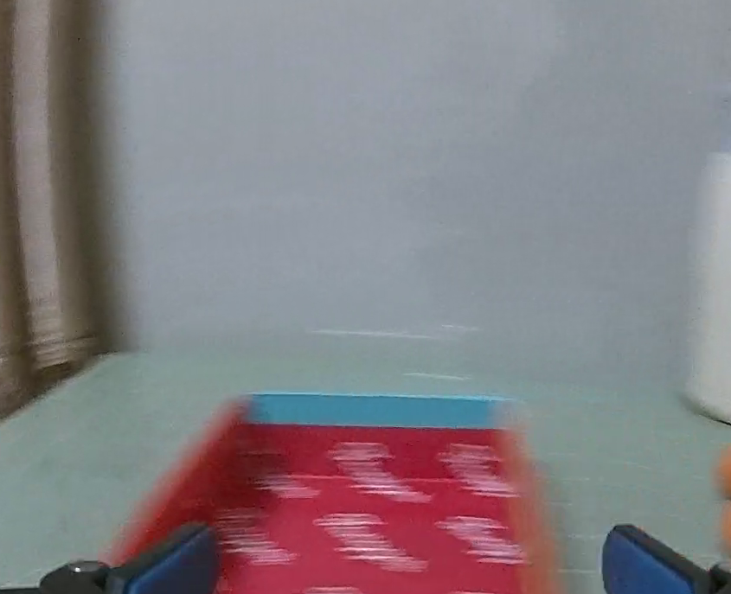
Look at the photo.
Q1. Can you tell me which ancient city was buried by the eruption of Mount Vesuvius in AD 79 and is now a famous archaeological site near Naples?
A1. The city was Pompeii, though nearby Herculaneum was buried as well.

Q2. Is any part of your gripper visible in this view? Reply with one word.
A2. Yes

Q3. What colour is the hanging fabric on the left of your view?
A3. Beige or light brown

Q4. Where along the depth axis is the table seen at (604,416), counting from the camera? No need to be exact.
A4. 47 centimeters.

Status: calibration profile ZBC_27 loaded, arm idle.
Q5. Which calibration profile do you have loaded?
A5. ZBC_27

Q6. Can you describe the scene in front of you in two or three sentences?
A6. An open red container with a blue far edge and whitish markings inside sits on a pale green surface, in front of a plain grey background. Beige folded fabric hangs at the left, while a white object and something orange are partly visible at the right. My gripper's dark and blue fingertips show at the bottom, and the image is somewhat blurry.

